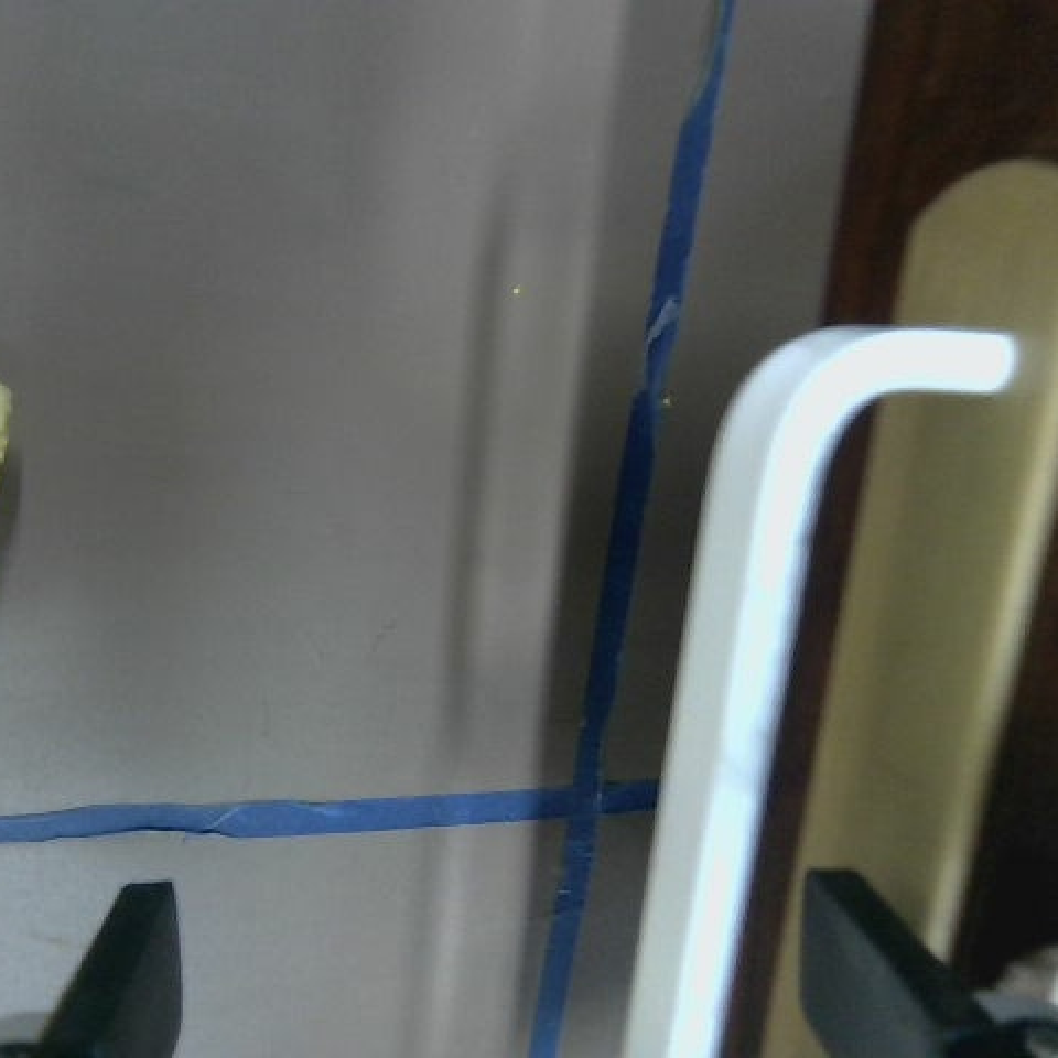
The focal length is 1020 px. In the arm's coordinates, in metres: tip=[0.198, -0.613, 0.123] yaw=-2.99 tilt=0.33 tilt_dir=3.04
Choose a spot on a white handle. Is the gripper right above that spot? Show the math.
White handle: at (750, 660)
Going straight down, the gripper lands at: (309, 666)
Gap right in the image ≈ 0.027 m
Gap up in the image ≈ 0.044 m
Image right, in the arm's axes = (cos(yaw), sin(yaw)) = (cos(-2.99), sin(-2.99)) = (-0.989, -0.151)
Image up, in the arm's axes = (-sin(yaw), cos(yaw)) = (0.151, -0.989)
Move = gap right · image right + gap up · image up = 0.027 · (-0.989, -0.151) + 0.044 · (0.151, -0.989) = (-0.020, -0.048) m
New position = tip + move = (0.198, -0.613) + (-0.020, -0.048) = (0.178, -0.661) m
Length of the move = √((-0.020)² + (-0.048)²) = 0.052 m
Lined up (within 0.02 m)? 0.052 ≥ 0.02, so no
